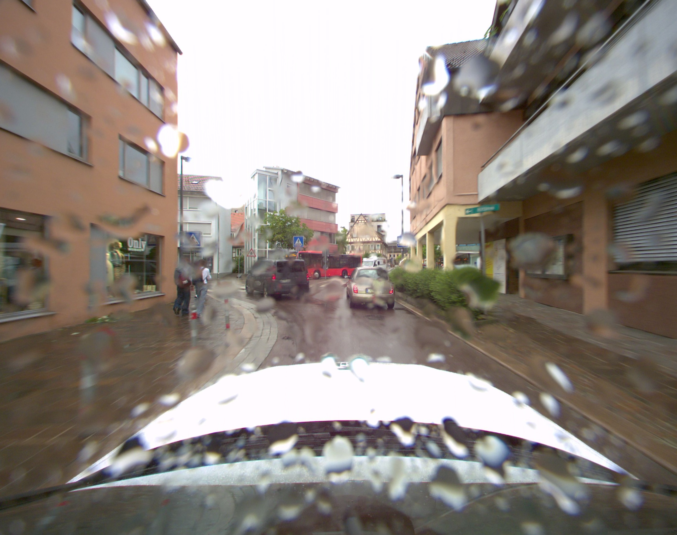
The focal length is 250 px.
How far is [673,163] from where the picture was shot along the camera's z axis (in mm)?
4396

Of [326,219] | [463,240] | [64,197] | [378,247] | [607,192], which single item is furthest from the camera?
[378,247]

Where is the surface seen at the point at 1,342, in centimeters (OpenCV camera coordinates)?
(-674, 149, 499)

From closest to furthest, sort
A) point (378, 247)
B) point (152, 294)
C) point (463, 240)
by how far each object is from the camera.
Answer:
point (152, 294)
point (463, 240)
point (378, 247)

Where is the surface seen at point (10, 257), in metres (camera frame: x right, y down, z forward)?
(-7.61, -0.19, 5.79)

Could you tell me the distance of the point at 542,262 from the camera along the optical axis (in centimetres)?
777

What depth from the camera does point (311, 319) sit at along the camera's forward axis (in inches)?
282

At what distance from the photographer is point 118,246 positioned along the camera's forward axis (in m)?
8.50

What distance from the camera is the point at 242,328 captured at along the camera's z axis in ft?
18.8

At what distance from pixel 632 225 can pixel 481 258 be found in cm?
787

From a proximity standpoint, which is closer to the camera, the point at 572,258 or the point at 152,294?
the point at 572,258

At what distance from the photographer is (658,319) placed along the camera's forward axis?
15.3 feet

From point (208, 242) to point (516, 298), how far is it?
12428 millimetres

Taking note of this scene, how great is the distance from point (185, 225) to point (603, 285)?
44.3 ft

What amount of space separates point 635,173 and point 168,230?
543 inches

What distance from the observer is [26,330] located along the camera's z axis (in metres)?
5.41

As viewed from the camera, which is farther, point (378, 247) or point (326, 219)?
point (378, 247)

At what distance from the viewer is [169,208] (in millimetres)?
10165

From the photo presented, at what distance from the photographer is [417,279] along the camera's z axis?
351 inches

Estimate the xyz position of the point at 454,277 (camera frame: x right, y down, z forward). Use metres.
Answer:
(2.98, 0.29, 6.78)

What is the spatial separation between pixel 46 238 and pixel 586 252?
1315 centimetres

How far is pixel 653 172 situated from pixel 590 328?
10.2 feet

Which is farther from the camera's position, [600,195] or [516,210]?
[516,210]
